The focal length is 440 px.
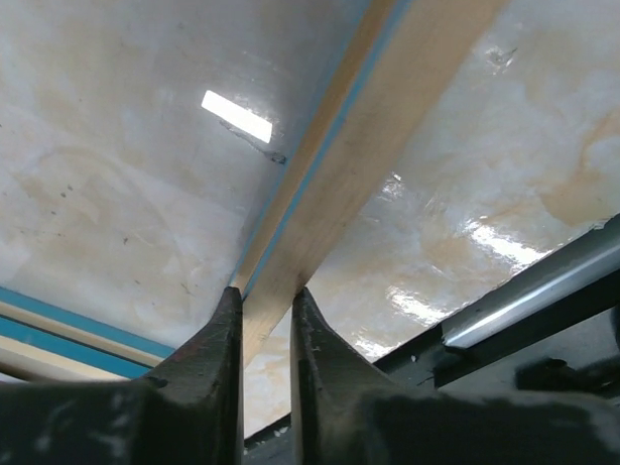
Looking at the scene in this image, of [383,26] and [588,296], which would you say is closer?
[383,26]

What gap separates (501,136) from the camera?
0.109m

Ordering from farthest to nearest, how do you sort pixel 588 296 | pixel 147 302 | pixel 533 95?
pixel 147 302 > pixel 588 296 > pixel 533 95

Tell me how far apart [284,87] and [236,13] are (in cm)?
2.0

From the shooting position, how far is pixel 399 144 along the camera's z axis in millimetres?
107

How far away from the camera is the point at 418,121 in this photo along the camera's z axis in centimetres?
10.3

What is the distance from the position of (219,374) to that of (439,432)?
52 millimetres

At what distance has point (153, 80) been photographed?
111mm

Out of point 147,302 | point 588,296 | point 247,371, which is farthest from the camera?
point 147,302

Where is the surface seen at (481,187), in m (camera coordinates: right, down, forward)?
(0.046, -0.012, 0.120)

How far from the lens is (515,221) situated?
12.6 centimetres

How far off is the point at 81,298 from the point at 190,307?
0.179ft

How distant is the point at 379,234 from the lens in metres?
0.138

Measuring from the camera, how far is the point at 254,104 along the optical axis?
11.2 cm

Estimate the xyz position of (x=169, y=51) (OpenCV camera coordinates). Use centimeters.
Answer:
(-3.4, -4.4, 10.4)

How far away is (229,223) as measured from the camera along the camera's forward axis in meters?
0.145

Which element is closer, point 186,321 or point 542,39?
point 542,39

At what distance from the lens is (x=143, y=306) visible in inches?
7.49

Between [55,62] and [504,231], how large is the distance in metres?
0.133

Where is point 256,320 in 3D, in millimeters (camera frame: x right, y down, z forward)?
(-14, 22, 109)

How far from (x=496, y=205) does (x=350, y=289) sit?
0.195 feet

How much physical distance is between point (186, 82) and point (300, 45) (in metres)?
0.032
